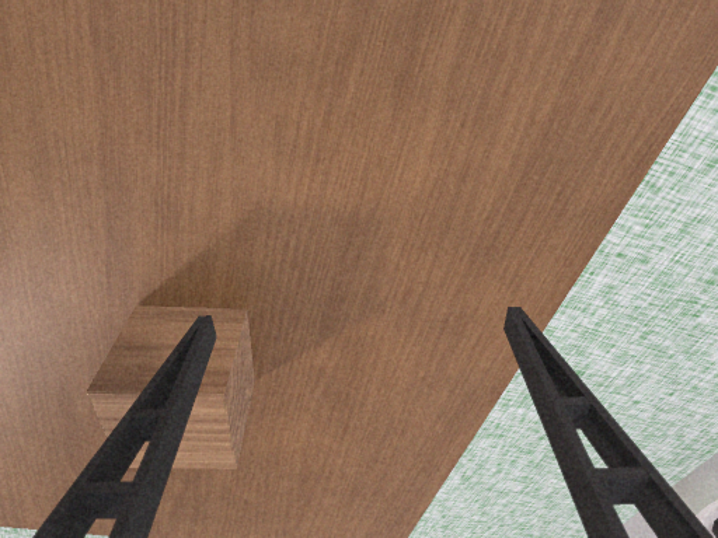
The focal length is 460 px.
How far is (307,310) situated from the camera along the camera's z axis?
0.233m

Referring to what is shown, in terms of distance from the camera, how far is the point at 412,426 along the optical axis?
0.954 feet

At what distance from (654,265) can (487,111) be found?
0.394 feet

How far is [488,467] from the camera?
12.63 inches

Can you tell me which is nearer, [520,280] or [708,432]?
[520,280]

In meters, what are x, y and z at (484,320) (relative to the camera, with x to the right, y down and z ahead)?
(0.066, 0.027, 0.239)

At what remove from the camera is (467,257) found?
0.216 meters

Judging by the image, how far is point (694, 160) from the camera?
0.191 meters

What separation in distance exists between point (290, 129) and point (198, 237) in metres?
0.067

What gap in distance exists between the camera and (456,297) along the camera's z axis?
230mm

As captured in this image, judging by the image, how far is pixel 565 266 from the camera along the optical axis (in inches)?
8.68

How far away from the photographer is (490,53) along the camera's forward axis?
164 mm

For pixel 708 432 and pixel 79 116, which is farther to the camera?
pixel 708 432

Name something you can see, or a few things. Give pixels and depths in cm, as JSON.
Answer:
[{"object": "block", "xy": [216, 394], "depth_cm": 18.6}]

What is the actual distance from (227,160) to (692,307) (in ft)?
0.794

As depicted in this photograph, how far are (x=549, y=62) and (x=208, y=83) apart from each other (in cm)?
12.5

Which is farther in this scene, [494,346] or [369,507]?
[369,507]

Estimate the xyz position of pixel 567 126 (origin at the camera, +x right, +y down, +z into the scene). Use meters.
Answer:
(0.082, -0.056, 0.181)
